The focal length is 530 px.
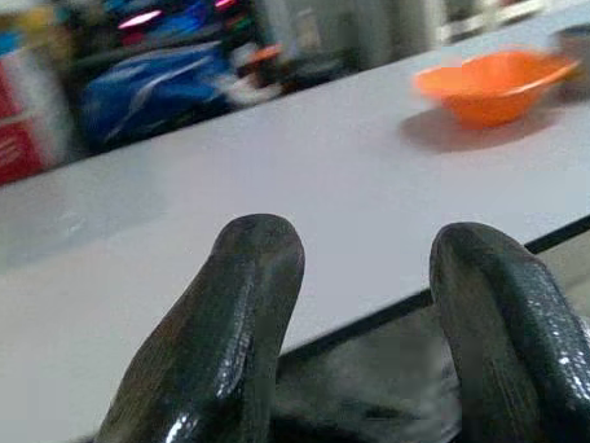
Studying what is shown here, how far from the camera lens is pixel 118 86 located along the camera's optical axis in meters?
0.981

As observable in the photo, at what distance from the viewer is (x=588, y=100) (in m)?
0.598

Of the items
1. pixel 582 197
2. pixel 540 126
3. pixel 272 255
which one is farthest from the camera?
pixel 540 126

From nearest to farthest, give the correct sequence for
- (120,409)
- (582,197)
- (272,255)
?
(120,409), (272,255), (582,197)

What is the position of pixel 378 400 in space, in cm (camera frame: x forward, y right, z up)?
(88.7, 13.9, -29.6)

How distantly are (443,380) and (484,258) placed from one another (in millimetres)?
861

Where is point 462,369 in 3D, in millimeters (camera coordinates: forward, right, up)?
(90, 29, -25)

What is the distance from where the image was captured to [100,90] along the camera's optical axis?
0.992 metres

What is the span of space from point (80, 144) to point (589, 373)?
3.632 ft

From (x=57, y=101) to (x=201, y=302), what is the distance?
46.32 inches

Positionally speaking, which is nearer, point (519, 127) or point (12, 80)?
point (519, 127)

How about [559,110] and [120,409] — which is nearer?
[120,409]

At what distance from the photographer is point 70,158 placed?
1000 mm

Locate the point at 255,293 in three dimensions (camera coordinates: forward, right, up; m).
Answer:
(0.074, -0.005, -0.010)

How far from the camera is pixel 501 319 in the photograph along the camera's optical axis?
2.73 inches

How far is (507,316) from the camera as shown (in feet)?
0.224

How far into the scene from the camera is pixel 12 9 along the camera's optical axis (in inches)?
37.11

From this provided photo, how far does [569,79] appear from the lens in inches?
24.79

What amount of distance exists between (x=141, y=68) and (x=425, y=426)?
810 mm

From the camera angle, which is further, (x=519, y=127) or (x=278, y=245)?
(x=519, y=127)

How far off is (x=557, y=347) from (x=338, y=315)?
317mm

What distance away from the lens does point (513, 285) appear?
0.071 m

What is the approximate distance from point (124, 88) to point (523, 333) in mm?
1010
